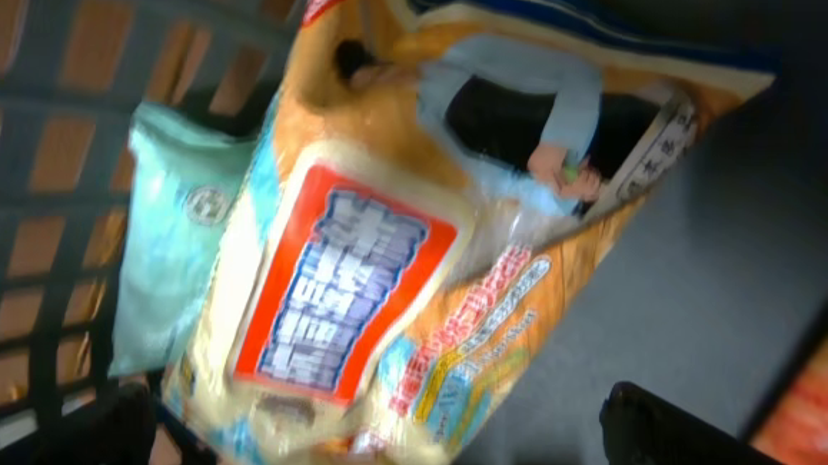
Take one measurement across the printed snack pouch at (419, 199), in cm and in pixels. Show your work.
True span ~ 10.2 cm
Edge pixels: (282, 85), (560, 317)
Span in the image = sqrt((560 - 282)**2 + (317 - 85)**2) = 362 px
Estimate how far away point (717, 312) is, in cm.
13.4
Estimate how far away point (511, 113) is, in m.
0.116
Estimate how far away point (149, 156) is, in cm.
14.1
